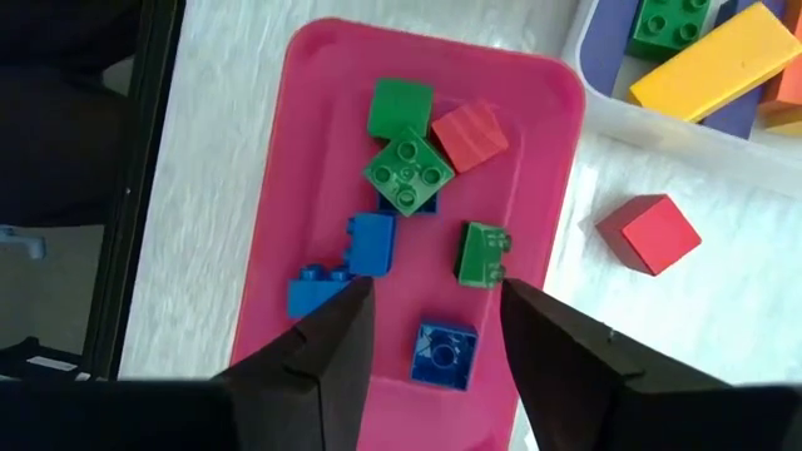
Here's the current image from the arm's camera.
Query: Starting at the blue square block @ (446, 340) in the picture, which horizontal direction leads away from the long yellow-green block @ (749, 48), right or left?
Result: Left
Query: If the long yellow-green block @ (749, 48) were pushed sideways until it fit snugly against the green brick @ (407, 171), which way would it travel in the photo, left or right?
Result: Left
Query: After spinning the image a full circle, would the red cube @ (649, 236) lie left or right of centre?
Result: Right
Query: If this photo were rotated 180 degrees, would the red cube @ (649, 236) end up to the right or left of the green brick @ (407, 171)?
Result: Left
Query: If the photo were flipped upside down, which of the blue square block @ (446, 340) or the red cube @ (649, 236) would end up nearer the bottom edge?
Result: The red cube
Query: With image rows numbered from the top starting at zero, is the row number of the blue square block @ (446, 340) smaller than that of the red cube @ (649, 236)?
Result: No
